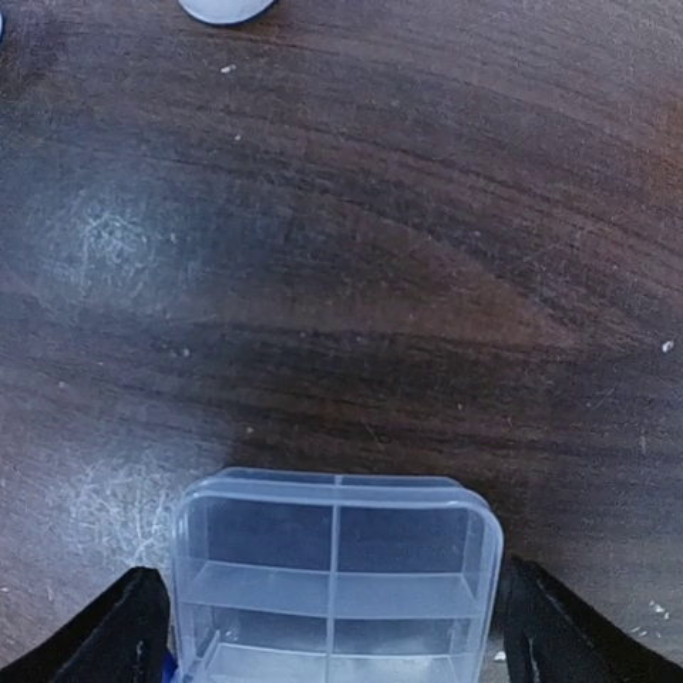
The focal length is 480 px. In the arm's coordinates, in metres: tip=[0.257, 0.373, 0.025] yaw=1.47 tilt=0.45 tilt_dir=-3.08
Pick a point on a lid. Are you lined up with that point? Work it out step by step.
Lid: pixel (313, 576)
Going straight down, the gripper lands at: (333, 596)
Offset right in the picture ≈ -0.004 m
Offset up in the picture ≈ 0.004 m
Picture right, in the arm's axes = (cos(yaw), sin(yaw)) = (cos(1.47), sin(1.47)) = (0.101, 0.995)
Picture up, in the arm's axes = (-sin(yaw), cos(yaw)) = (-0.995, 0.101)
Move = offset right × picture right + offset up × picture up = -0.004 × (0.101, 0.995) + 0.004 × (-0.995, 0.101) = (-0.004, -0.004) m
New position = tip + move = (0.257, 0.373) + (-0.004, -0.004) = (0.253, 0.369) m
Distance to move = √((-0.004)² + (-0.004)²) = 0.006 m
Lined up (within 0.02 m)? 0.006 < 0.02, so yes
